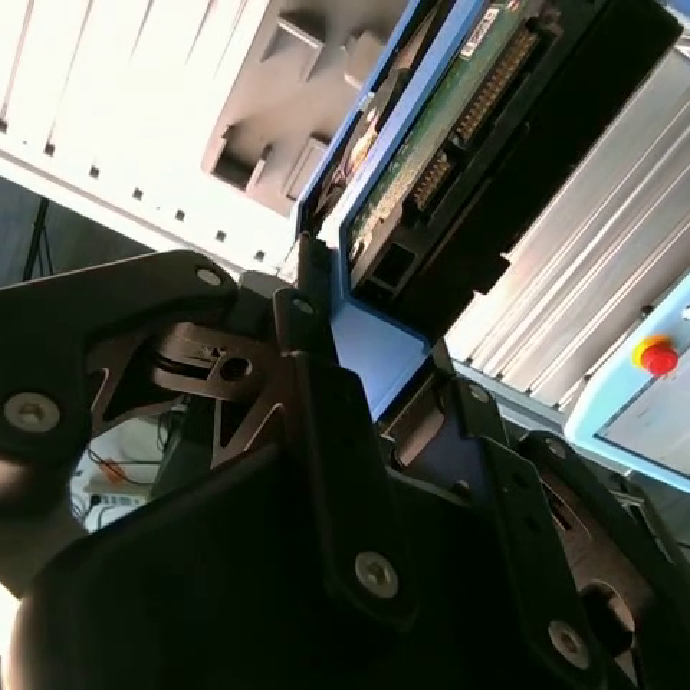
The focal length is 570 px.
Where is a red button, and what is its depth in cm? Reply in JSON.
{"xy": [659, 358], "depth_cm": 51.0}
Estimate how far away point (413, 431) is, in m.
0.130
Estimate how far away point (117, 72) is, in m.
0.447
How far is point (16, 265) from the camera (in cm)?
141.3
